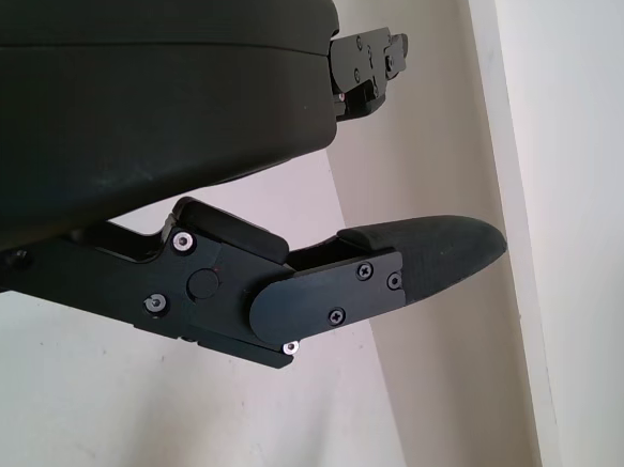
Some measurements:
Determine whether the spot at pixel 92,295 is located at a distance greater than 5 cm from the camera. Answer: Yes
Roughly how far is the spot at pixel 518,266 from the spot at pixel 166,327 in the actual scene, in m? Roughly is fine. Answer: 0.43 m
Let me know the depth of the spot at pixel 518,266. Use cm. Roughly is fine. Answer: 44 cm
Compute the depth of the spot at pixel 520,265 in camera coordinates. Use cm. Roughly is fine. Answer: 44 cm
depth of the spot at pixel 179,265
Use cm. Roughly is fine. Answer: 8 cm
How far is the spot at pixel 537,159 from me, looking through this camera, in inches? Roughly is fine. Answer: 18 in
